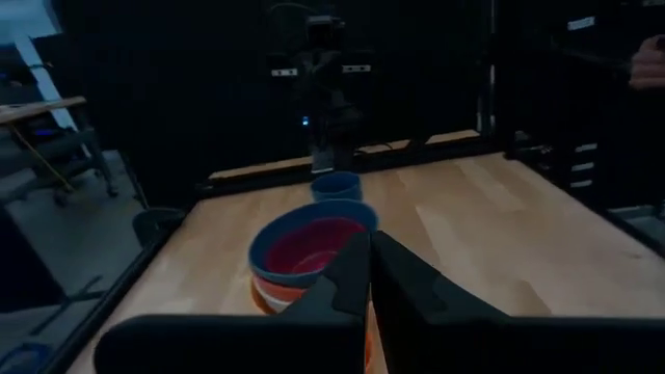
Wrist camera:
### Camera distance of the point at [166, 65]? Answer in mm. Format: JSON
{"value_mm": 1195}

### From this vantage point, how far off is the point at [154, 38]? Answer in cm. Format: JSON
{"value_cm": 115.7}

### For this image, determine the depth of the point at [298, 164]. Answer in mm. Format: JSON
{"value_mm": 852}

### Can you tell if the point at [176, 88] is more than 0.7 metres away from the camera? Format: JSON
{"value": true}

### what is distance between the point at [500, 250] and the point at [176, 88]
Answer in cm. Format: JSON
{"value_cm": 120.8}

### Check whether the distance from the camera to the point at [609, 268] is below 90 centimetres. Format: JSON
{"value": true}

